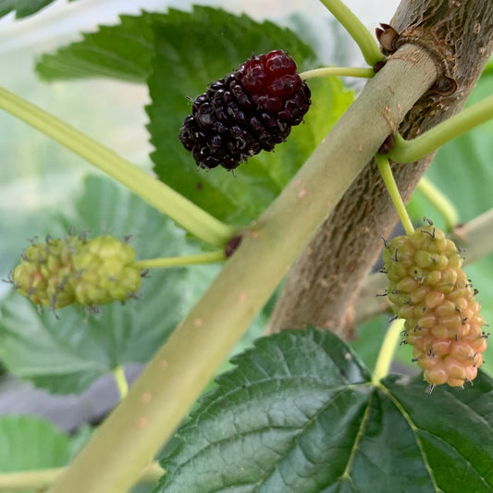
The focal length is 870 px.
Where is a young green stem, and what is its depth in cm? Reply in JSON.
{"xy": [181, 260], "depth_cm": 12.8}
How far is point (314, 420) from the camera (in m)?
0.162
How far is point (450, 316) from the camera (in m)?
0.131
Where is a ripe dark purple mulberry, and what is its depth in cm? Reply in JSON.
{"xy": [246, 112], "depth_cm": 14.5}
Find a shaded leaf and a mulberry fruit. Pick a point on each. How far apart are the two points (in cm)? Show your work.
Shaded leaf: pixel (193, 77), depth ≈ 19.2 cm
Mulberry fruit: pixel (435, 306), depth ≈ 13.2 cm
Offset across the image ≈ 6.1 cm
Depth offset = 19.2 − 13.2 = 6.0 cm
Distance = √(offset across the image² + depth offset²) = √(6.1² + 6.0²) = 8.6 cm
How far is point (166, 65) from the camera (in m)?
0.190
